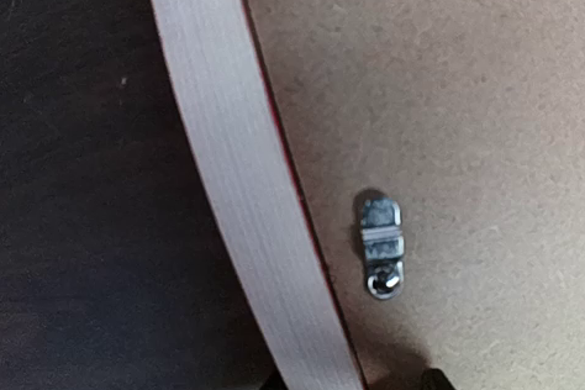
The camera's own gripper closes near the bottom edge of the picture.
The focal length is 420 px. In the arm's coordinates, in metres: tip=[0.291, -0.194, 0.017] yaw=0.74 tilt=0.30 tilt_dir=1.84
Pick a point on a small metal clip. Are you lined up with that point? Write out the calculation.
Small metal clip: pixel (381, 248)
Where the gripper would land: (357, 388)
Error right in the picture ≈ 0.005 m
Error up in the picture ≈ 0.038 m
Picture right, in the arm's axes = (cos(yaw), sin(yaw)) = (cos(0.74), sin(0.74)) = (0.738, 0.674)
Picture up, in the arm's axes = (-sin(yaw), cos(yaw)) = (-0.674, 0.738)
Move = error right × picture right + error up × picture up = 0.005 × (0.738, 0.674) + 0.038 × (-0.674, 0.738) = (-0.022, 0.031) m
Goal = tip + move = (0.291, -0.194) + (-0.022, 0.031) = (0.269, -0.163) m
Distance to move = √((-0.022)² + 0.031²) = 0.038 m
Lined up (within 0.02 m)? 0.038 ≥ 0.02, so no
